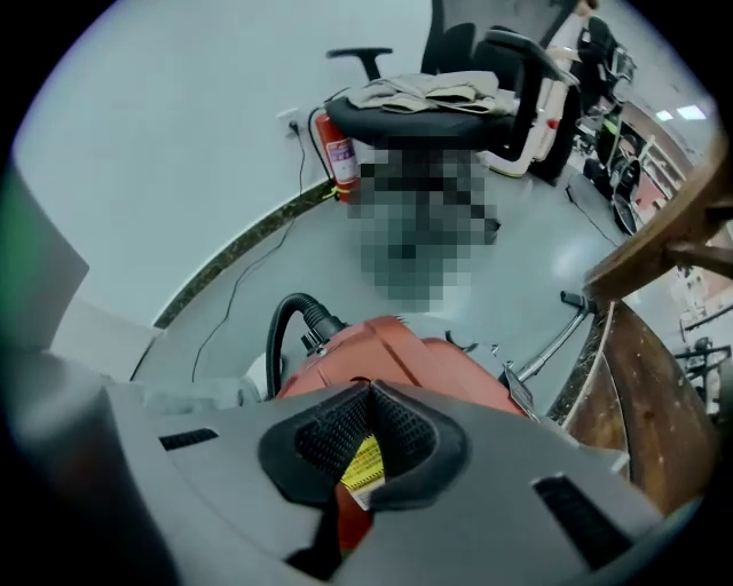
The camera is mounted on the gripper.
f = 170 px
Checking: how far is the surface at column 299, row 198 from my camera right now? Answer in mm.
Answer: 771 mm.
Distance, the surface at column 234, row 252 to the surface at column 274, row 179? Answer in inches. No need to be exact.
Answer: 16 in.
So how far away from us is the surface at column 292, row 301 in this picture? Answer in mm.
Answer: 340 mm.
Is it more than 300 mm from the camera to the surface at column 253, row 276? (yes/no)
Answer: Yes.
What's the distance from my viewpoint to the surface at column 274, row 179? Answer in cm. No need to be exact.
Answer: 63 cm.
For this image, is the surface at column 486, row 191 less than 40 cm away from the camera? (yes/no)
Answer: No.
